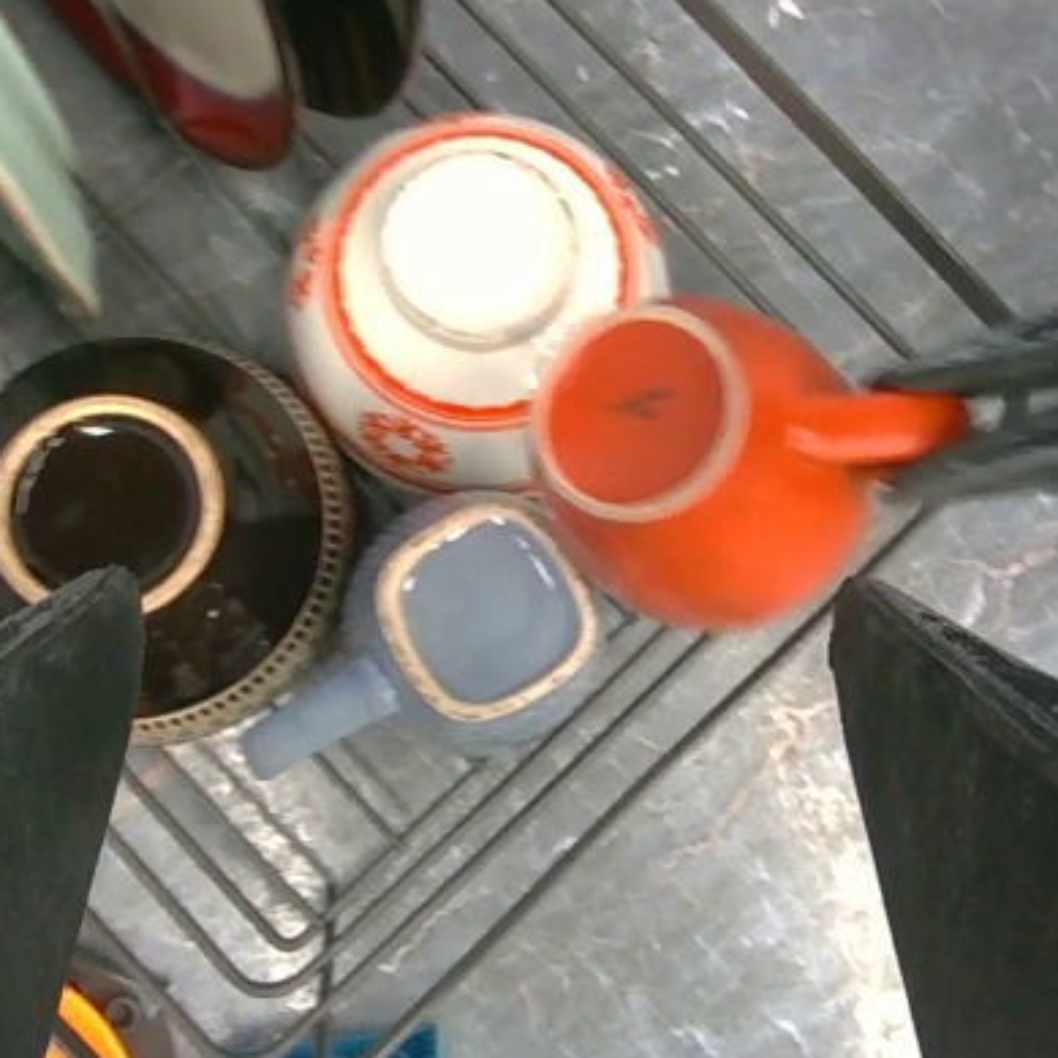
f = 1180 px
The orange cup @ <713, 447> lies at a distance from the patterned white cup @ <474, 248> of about 11.8 centimetres.
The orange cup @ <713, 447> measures 6.4 centimetres across.
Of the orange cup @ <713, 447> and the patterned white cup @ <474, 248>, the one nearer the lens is the orange cup.
